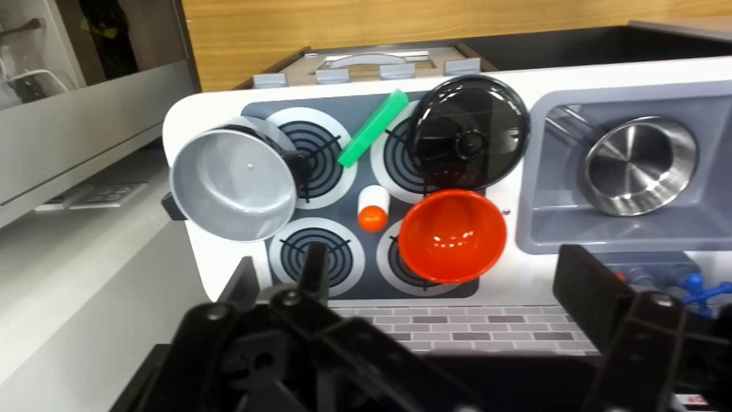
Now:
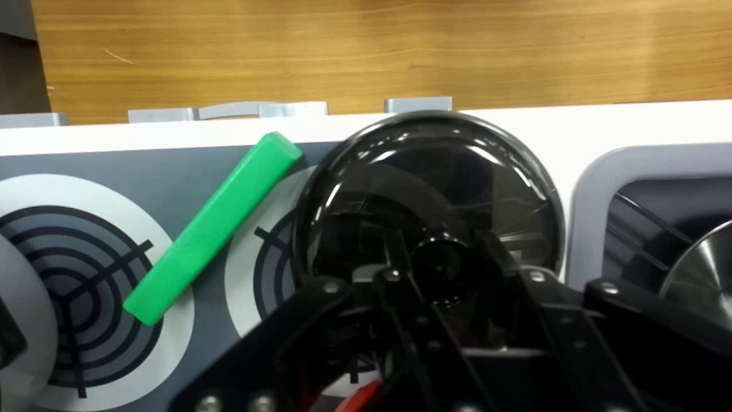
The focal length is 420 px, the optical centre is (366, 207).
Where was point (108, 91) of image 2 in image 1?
[230, 22]
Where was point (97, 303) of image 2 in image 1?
[316, 161]
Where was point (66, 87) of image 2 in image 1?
[199, 20]
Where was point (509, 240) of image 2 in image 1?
[503, 132]
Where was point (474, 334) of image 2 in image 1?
[481, 174]
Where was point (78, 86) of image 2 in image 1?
[209, 19]
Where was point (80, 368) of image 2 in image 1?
[307, 190]
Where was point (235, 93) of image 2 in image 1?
[324, 19]
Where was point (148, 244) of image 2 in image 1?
[339, 136]
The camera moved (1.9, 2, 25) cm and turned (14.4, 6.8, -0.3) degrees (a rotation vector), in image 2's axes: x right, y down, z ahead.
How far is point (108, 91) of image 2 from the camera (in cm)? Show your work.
Same point in image 1: (230, 22)
Lens distortion: small
Corrected for the turn = (230, 22) rotated by (-14.4, -6.8, 0.3) degrees = (186, 132)
Disparity in x = 186 − 108 = 78 px
Pixels from centre = 186 − 366 = -180 px
Depth = (focal length × move right − pixels from centre × move ahead) / disparity = (420 × 1.9 − (-180) × 25) / 78 = (798 − (-4500)) / 78 = 5298 / 78 = 67.9 cm
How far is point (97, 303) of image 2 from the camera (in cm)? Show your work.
Same point in image 1: (316, 161)
Lens distortion: small
Corrected for the turn = (316, 161) rotated by (-14.4, -6.8, 0.3) degrees = (264, 267)
Disparity in x = 264 − 97 = 167 px
Pixels from centre = 264 − 366 = -102 px
Depth = (focal length × move right − pixels from centre × move ahead) / disparity = (420 × 1.9 − (-102) × 25) / 167 = (798 − (-2550)) / 167 = 3348 / 167 = 20.0 cm
